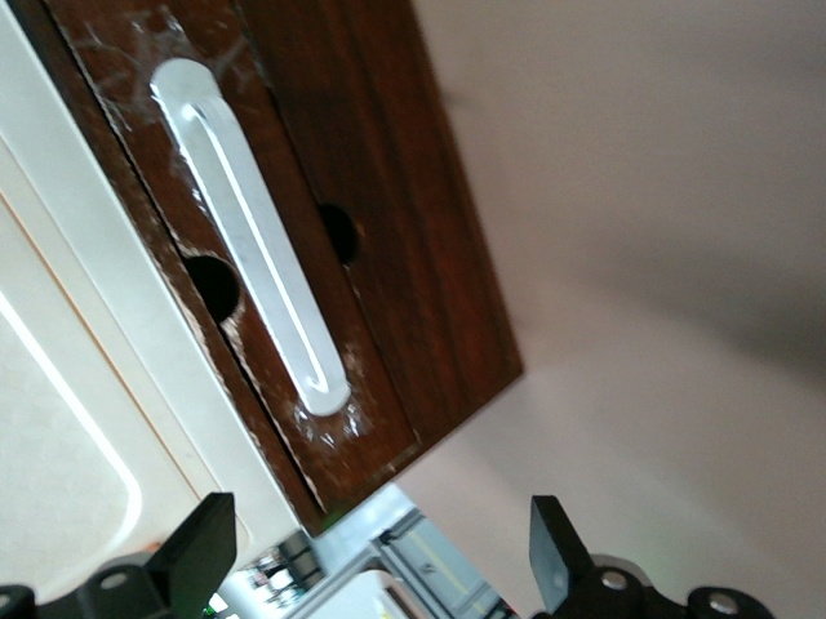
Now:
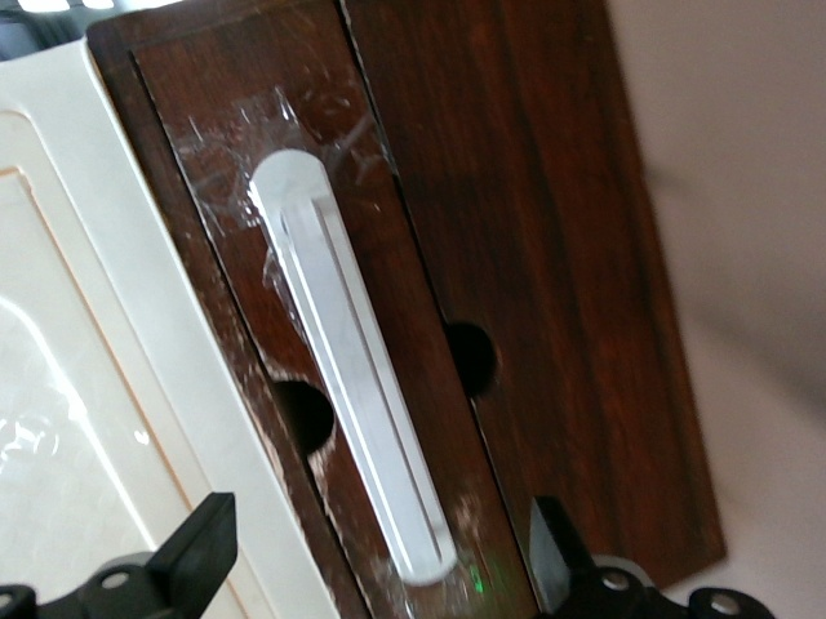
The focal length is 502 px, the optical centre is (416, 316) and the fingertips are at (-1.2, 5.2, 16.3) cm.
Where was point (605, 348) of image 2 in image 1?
[432, 222]
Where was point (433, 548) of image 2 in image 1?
[332, 387]
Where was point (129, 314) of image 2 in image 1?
[45, 200]
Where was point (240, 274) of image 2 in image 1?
[148, 164]
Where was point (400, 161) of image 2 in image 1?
[273, 76]
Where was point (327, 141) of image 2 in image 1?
[210, 55]
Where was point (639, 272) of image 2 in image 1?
[446, 169]
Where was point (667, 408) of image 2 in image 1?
[475, 266]
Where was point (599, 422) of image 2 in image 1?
[434, 276]
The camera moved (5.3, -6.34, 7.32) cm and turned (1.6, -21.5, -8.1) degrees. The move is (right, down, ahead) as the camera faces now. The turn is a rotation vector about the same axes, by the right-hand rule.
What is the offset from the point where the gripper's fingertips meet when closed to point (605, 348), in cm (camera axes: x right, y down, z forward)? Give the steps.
In image 1: (432, 222)
Lens distortion: small
With the camera's turn undone = (432, 222) rotated by (-1.6, 21.5, 8.1) degrees = (645, 246)
Disparity in y = 246 − 348 = -102 px
Pixels from centre = 246 − 316 = -70 px
Depth = (focal length × move down − pixels from centre × move ahead) ÷ disparity = (502 × (-6.34) − (-70) × 7.32) ÷ (-102) = (-3182.68 − (-512.4)) ÷ (-102) = -2670.28 ÷ (-102) = 26.2 cm
Right of the camera = (x − centre x) × depth ÷ focal length = (605 − 416) × 26.2 ÷ 502 = 9.9 cm
Down from the camera = (y − centre y) × depth ÷ focal length = (348 − 316) × 26.2 ÷ 502 = 1.7 cm
Offset = (right, down, depth) − fingertips = (9.9, 1.7, 26.2) − (-1.2, 5.2, 16.3) = (11.1, -3.5, 9.9) cm
Is that point where the fingertips would close? no
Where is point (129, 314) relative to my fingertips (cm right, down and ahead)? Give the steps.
In image 1: (45, 200)
Lens distortion: small
With the camera's turn undone = (45, 200) rotated by (-1.6, 21.5, 8.1) degrees = (297, 202)
Disparity in x = 297 − 129 = 168 px
Pixels from centre = 297 − 416 = -119 px
Depth = (focal length × move right − pixels from centre × move ahead) ÷ disparity = (502 × 5.3 − (-119) × 7.32) ÷ 168 = (2660.6 − (-871.08)) ÷ 168 = 3531.68 ÷ 168 = 21.0 cm
Right of the camera = (x − centre x) × depth ÷ focal length = (129 − 416) × 21.0 ÷ 502 = -12.0 cm
Down from the camera = (y − centre y) × depth ÷ focal length = (314 − 316) × 21.0 ÷ 502 = -0.1 cm
Offset = (right, down, depth) − fingertips = (-12.0, -0.1, 21.0) − (-1.2, 5.2, 16.3) = (-10.8, -5.3, 4.7) cm
Is that point where the fingertips would close? no
